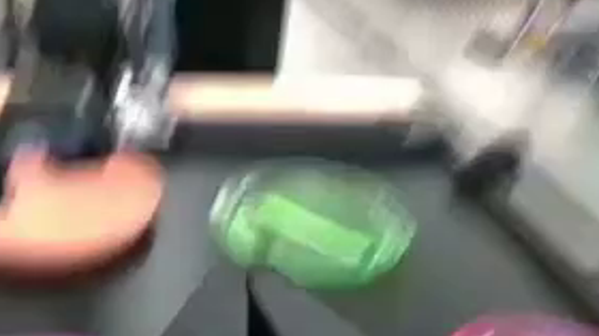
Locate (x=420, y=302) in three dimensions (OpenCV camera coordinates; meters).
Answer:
(0.085, 0.098, 0.525)

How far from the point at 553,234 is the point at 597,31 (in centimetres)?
370.8

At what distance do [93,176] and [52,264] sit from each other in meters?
0.128

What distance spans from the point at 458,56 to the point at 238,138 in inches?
130.29

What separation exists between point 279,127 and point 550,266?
27.7 cm

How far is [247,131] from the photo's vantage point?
70.0cm

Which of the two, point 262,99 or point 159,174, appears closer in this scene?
point 159,174

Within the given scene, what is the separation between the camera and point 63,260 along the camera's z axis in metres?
0.480

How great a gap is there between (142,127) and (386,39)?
3383mm

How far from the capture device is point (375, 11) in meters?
4.418

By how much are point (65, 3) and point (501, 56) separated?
3551mm

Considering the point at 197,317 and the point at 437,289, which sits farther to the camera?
the point at 437,289

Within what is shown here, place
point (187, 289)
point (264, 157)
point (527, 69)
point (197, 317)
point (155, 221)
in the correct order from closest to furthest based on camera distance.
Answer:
point (197, 317) → point (187, 289) → point (155, 221) → point (264, 157) → point (527, 69)

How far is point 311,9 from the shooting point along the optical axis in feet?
14.157

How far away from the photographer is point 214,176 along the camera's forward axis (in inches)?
25.75

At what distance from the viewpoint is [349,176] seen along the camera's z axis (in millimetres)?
691

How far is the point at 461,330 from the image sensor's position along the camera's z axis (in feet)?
1.654

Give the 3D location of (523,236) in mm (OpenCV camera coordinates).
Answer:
(185, 59, 633)

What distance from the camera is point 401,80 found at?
133.56 inches

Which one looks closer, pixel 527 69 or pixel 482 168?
pixel 482 168

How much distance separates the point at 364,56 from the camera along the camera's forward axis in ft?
11.887

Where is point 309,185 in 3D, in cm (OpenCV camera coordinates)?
(0.6, 1.6, 64.7)

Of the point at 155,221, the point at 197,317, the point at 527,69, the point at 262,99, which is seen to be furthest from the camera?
the point at 527,69
